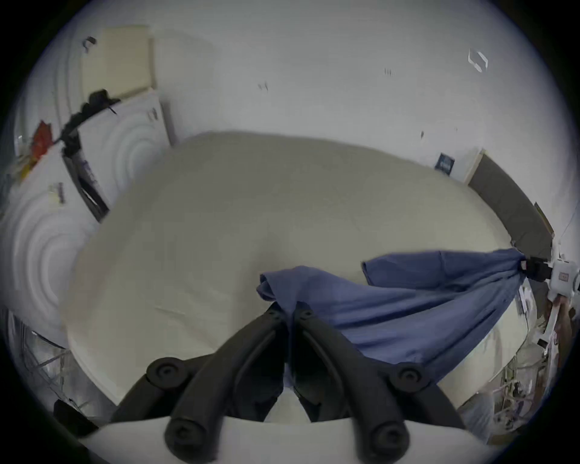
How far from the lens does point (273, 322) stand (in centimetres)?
8.5

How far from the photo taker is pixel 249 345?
64mm

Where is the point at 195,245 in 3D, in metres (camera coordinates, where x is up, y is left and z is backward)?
(-0.027, 0.202, -0.330)

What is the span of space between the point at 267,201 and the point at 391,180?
51.0cm

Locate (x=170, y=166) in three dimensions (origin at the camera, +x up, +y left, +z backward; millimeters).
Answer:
(266, 484, -548)

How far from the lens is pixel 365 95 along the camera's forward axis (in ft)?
2.17

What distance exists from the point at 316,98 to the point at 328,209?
27.80 inches

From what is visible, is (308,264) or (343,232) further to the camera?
(343,232)

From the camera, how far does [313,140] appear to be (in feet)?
2.67

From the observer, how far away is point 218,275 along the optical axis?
0.29 meters

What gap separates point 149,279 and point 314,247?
1.165 ft

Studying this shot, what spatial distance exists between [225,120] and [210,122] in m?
0.11

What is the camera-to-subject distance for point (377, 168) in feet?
2.15

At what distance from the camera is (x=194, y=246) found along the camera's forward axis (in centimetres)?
32.7

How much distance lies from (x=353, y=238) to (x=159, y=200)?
0.55 metres

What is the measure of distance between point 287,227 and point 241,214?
11.5 cm

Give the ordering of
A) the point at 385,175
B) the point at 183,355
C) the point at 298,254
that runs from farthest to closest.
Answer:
the point at 385,175
the point at 298,254
the point at 183,355

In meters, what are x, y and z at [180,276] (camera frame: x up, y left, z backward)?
(-0.086, 0.214, -0.282)

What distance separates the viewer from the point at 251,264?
12.32 inches

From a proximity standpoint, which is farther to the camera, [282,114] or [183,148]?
[282,114]

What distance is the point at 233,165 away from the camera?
0.55m

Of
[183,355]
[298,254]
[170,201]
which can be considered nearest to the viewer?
[183,355]

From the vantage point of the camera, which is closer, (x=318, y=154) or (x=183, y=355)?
(x=183, y=355)
